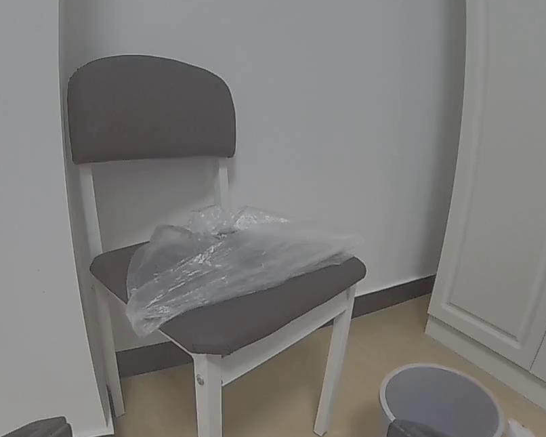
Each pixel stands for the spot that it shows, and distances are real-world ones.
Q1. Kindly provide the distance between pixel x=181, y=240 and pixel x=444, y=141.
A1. around 1179mm

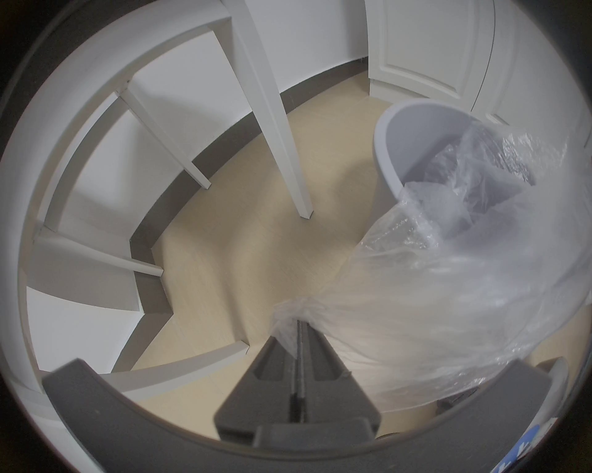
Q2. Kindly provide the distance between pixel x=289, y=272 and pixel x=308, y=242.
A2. around 76mm

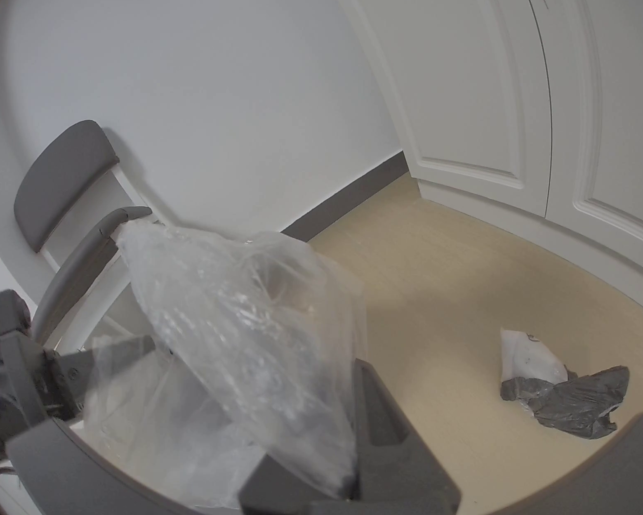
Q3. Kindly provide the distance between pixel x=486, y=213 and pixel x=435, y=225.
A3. around 141mm

